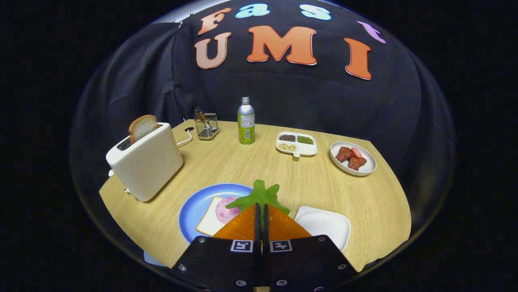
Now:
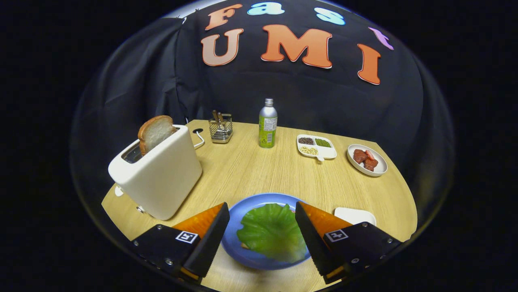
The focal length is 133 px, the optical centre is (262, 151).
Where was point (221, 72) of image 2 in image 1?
[213, 74]
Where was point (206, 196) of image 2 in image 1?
[181, 184]
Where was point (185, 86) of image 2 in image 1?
[182, 88]
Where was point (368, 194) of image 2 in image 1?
[347, 193]
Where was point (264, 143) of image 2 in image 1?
[243, 140]
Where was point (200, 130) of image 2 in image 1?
[192, 129]
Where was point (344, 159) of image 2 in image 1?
[326, 157]
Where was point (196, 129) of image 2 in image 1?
[188, 127]
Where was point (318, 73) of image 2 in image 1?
[304, 70]
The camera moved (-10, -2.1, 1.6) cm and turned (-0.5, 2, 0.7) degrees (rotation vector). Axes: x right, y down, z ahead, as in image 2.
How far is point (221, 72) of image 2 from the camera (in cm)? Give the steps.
Match in image 1: (213, 74)
Lens distortion: too large to triangulate
Depth by eye ≈ 66.5 cm
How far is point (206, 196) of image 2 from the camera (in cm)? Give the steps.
Match in image 1: (181, 184)
Lens distortion: too large to triangulate
Depth by eye ≈ 29.8 cm
